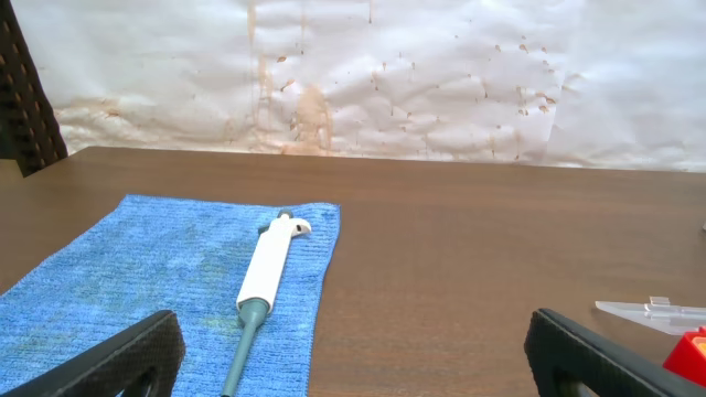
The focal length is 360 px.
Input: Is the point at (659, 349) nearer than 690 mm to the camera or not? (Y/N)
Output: Y
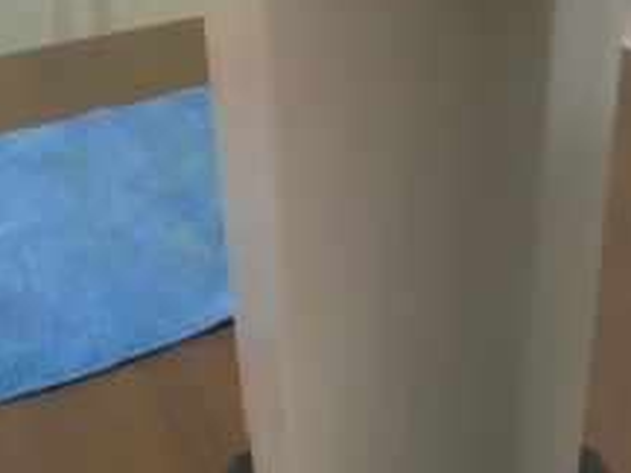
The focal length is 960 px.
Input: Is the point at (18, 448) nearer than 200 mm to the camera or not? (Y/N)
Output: N
